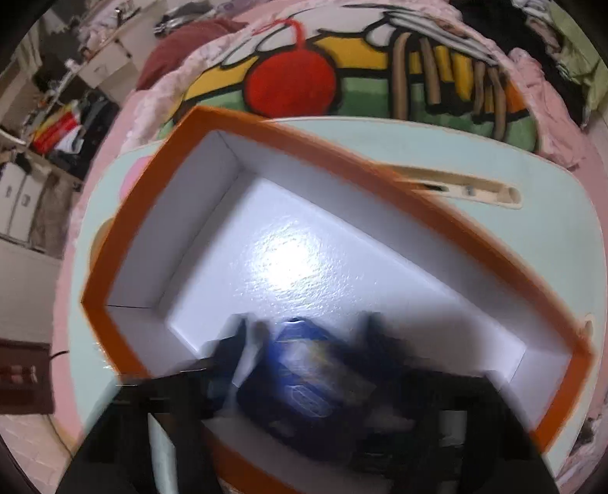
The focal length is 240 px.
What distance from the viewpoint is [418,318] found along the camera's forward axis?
125mm

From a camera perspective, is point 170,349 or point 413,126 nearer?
point 170,349

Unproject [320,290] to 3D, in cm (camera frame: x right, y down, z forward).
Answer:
(1.0, 2.6, 14.1)

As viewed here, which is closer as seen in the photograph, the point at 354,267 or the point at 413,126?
the point at 354,267

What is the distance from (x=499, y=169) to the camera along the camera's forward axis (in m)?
0.14

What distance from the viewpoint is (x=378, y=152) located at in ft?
0.54

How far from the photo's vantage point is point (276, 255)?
5.95 inches

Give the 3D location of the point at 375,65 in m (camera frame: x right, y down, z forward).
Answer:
(0.056, -0.143, 0.142)

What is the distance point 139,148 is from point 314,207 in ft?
0.80

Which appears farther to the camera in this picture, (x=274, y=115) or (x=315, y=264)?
(x=274, y=115)

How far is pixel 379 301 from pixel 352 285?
18 millimetres

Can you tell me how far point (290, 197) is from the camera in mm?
159

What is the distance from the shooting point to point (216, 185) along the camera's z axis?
0.16 meters

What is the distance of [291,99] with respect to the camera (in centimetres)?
16.7

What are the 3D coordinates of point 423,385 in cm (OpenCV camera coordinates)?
(3.9, 4.5, 6.1)

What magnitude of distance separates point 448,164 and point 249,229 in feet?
0.52

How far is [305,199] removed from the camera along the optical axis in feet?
0.51

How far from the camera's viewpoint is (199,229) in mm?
166

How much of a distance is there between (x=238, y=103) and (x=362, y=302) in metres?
0.19

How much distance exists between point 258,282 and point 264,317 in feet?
0.07

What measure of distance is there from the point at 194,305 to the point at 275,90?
0.18m
